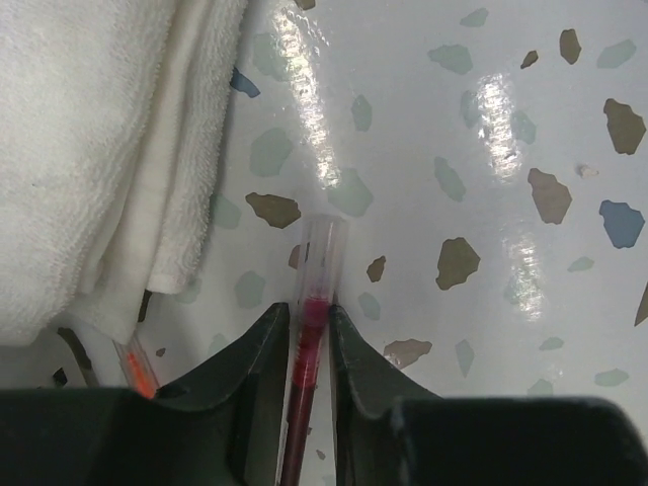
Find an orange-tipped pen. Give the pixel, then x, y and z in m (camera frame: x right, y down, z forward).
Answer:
[135,367], at (-0.079, 0.049, 0.158)

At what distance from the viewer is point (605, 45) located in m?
0.123

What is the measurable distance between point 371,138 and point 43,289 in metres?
0.118

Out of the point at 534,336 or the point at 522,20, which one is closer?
the point at 522,20

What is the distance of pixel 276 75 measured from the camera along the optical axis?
134 millimetres

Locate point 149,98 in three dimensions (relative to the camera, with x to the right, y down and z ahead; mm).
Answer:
(-55, -45, 119)

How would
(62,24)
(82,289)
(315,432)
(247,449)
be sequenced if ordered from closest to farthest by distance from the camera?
(247,449), (62,24), (82,289), (315,432)

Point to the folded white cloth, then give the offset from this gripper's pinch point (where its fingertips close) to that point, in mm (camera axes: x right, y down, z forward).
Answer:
(91, 153), offset (-65, -53, -28)

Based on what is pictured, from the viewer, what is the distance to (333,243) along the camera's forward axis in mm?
145

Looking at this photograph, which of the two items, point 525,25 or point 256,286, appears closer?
point 525,25

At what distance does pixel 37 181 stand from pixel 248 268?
7.2 cm

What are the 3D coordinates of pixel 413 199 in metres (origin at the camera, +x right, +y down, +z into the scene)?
(0.029, -0.016, 0.139)

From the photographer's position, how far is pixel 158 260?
0.466 ft

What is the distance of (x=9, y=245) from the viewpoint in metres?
0.124

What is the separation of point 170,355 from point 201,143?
0.089 metres

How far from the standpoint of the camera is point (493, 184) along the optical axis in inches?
5.33

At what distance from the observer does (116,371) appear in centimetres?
16.5

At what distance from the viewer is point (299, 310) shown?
5.97 inches

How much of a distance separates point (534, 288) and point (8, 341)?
0.584 ft
